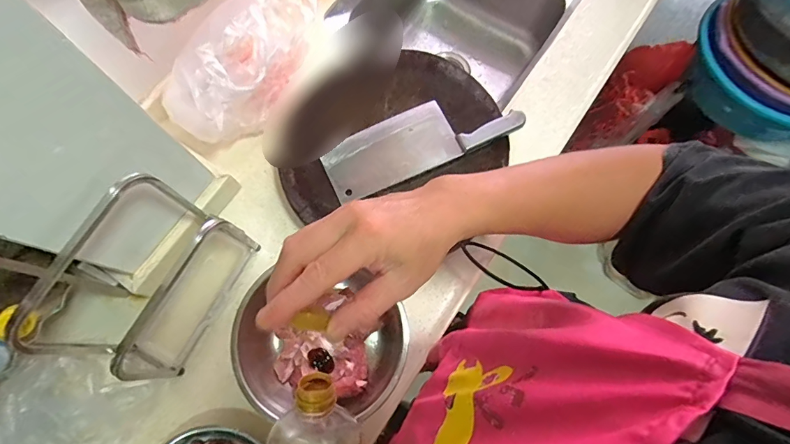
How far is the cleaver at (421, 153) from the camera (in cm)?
66.0
